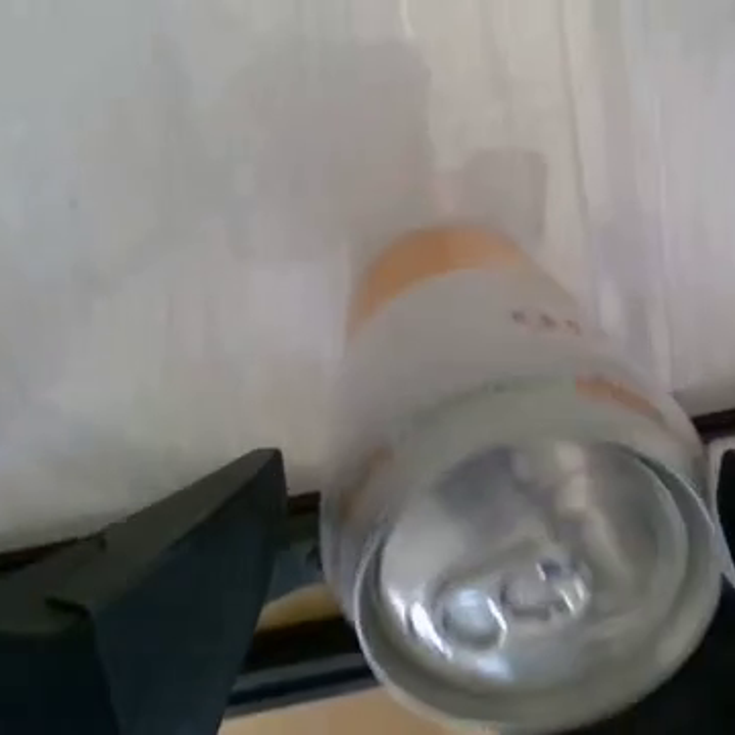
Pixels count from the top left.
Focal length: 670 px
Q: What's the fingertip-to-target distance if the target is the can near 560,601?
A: 0.8 in
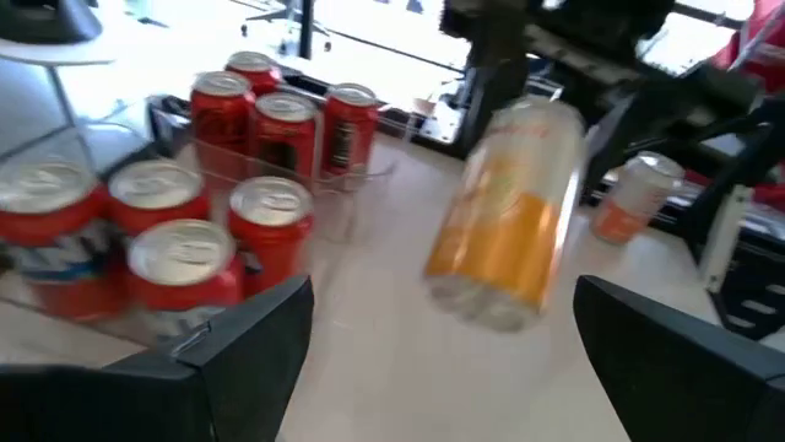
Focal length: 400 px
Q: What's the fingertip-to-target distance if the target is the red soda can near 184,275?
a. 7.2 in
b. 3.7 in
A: a.
